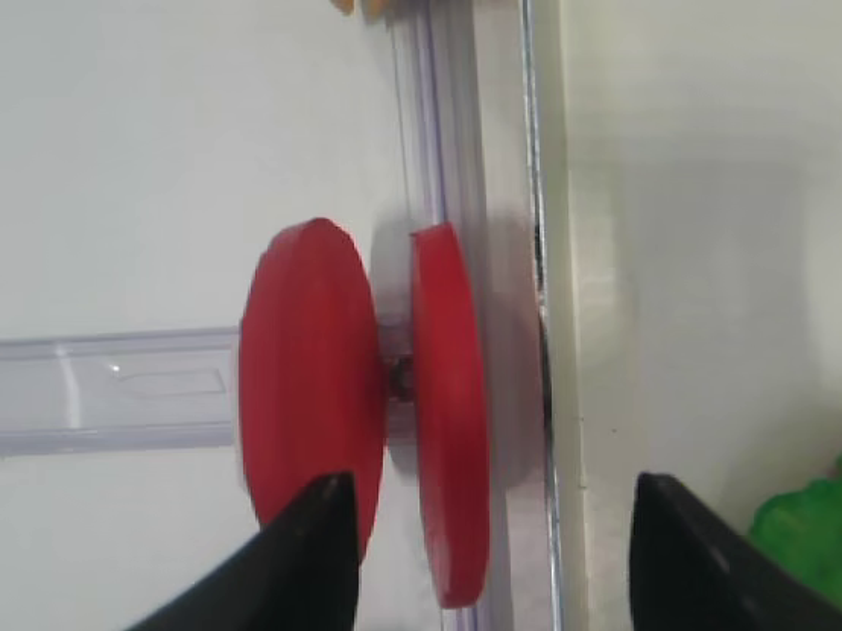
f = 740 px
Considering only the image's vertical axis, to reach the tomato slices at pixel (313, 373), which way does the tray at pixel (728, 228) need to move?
down

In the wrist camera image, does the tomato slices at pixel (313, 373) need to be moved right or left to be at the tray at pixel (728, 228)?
right

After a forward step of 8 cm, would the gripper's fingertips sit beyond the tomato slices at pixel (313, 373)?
yes

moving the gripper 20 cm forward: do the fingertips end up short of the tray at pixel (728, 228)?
no

